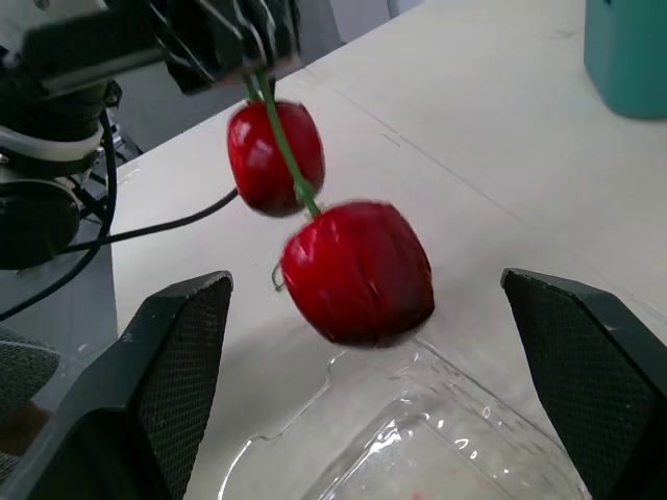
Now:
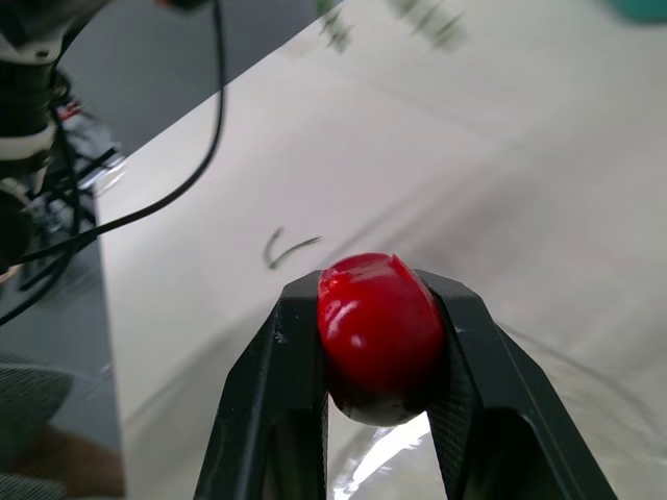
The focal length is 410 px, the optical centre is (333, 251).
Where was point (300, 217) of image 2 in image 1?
hidden
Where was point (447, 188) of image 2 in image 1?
[447, 231]
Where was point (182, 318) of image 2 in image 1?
hidden
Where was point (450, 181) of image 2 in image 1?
[451, 226]
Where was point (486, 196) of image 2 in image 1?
[481, 245]
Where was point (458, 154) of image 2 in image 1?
[460, 201]
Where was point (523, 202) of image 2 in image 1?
[514, 257]
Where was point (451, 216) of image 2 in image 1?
[448, 259]
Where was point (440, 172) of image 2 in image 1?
[442, 215]
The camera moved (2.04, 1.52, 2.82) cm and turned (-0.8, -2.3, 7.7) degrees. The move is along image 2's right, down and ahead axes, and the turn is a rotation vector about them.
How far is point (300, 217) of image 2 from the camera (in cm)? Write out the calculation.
Same point in image 1: hidden, so can't triangulate
Depth ≈ 40.2 cm
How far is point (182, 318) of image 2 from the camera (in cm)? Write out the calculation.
Same point in image 1: hidden, so can't triangulate
Depth ≈ 39.0 cm
